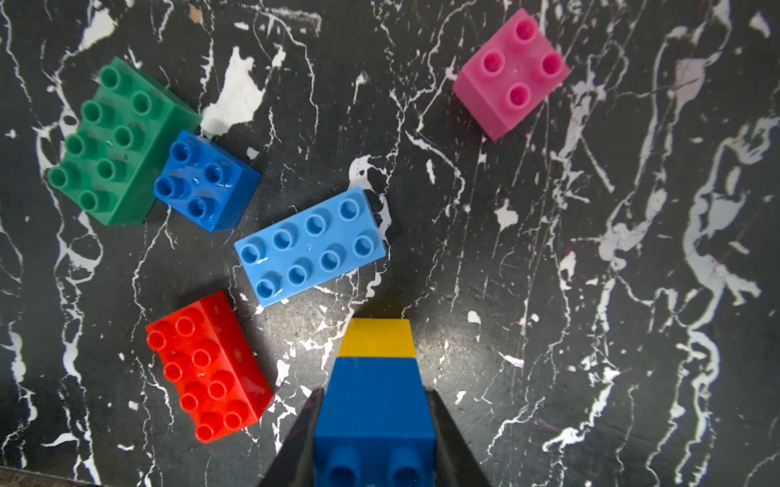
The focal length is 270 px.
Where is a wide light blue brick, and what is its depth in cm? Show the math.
Position in the image: (326, 240)
Endpoints: (247, 275), (373, 220)
Span in the image = √((373 - 247)² + (275 - 220)²) = 137 px
Physical span ≈ 6.4 cm
Distance = focal length × physical span / span in the image = 270 × 6.4 / 137 = 12.6 cm
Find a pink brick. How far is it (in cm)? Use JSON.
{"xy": [516, 70], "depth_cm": 11.3}
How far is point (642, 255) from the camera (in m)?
0.137
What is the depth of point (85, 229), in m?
0.147
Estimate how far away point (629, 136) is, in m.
0.131
